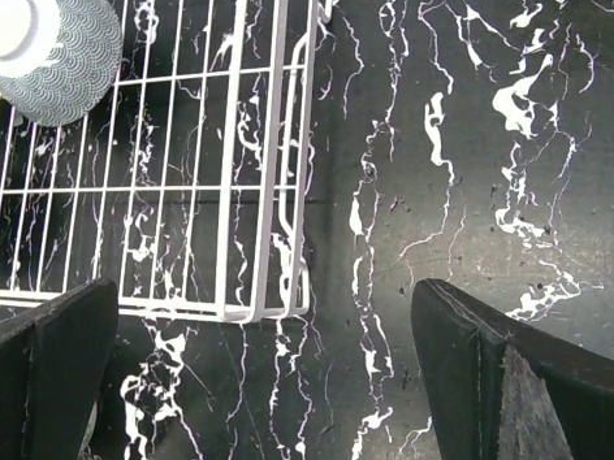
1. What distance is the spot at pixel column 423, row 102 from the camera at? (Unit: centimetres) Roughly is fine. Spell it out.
Thirty-six centimetres.
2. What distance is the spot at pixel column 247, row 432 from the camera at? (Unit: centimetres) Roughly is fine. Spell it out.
Thirty-seven centimetres.
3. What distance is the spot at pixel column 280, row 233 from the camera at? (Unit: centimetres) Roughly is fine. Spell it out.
Thirty-eight centimetres.
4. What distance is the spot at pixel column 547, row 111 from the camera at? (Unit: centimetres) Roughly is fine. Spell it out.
Thirty-four centimetres.
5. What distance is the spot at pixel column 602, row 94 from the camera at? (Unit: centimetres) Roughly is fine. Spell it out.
Thirty-three centimetres.
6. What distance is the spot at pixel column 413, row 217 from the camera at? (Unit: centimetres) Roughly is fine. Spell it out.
Thirty-six centimetres.
